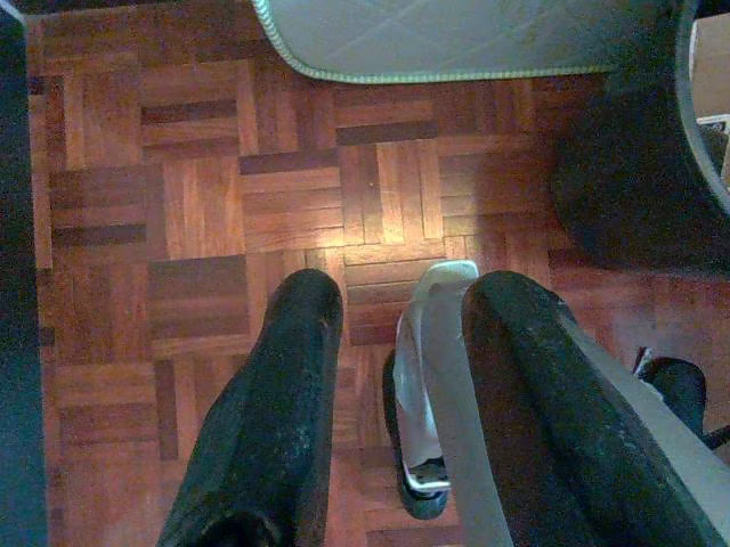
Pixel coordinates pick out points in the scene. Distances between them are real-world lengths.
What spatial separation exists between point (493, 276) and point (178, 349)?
0.540 metres

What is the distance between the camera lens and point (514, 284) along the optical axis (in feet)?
0.295

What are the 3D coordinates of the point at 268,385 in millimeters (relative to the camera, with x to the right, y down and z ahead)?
(-14, 15, 62)

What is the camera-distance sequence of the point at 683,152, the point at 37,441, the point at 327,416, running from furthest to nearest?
the point at 37,441
the point at 683,152
the point at 327,416

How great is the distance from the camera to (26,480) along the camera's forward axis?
1.733 feet

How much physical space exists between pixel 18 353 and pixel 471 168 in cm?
57.3

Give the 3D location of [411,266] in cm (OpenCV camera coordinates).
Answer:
(5.0, -0.7, 56.1)

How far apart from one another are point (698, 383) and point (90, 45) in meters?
0.822

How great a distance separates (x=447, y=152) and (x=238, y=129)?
0.256 metres

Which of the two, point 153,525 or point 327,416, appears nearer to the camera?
point 327,416

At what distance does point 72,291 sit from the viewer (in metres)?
0.565

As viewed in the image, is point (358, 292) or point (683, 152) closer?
point (683, 152)

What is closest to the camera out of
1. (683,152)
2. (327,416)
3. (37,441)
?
(327,416)

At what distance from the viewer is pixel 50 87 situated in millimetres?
569

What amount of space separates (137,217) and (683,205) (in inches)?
21.91

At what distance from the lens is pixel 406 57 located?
0.490 metres

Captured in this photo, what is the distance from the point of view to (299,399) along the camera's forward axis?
61 mm

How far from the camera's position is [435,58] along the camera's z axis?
1.630ft

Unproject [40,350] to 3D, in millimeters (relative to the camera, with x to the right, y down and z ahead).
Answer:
(-402, 96, 561)

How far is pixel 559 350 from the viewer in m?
0.069

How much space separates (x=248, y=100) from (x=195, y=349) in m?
0.309

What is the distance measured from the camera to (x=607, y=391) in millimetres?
63
